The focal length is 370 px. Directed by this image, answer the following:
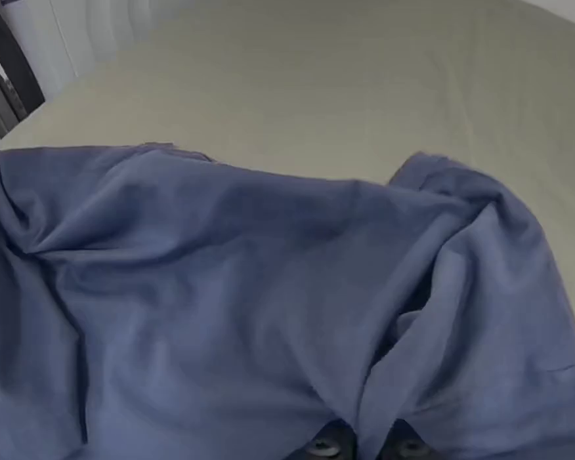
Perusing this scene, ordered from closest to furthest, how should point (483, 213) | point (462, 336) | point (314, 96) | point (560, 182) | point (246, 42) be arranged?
point (462, 336), point (483, 213), point (560, 182), point (314, 96), point (246, 42)

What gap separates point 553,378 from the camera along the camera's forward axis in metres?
0.119

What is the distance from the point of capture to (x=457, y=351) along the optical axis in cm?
13.0

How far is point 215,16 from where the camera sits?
1.263 feet

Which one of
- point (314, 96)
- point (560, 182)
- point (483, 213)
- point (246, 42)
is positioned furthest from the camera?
point (246, 42)

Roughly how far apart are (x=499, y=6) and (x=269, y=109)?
47.9 centimetres

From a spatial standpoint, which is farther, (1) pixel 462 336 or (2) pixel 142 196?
(2) pixel 142 196

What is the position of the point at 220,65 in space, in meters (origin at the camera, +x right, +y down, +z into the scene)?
(-0.063, -0.141, 0.305)

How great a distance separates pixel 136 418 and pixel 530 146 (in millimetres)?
293

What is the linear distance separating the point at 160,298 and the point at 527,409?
0.542 feet

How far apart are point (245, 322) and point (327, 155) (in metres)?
0.119

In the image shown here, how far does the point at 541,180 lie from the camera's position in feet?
0.682

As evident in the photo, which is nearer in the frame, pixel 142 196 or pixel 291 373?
pixel 291 373

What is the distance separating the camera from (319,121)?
0.248 metres

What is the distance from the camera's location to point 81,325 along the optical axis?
0.163 meters

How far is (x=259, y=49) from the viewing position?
32.1 centimetres

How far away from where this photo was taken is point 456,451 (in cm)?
11.0

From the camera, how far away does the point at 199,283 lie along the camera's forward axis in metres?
0.168

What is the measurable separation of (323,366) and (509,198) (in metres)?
0.124

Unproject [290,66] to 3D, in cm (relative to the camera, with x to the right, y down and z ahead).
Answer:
(-0.2, -13.7, 29.7)

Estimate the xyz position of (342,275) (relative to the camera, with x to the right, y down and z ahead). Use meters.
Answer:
(0.024, 0.020, 0.160)

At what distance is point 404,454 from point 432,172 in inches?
6.18

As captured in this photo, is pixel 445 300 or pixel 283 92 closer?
pixel 445 300
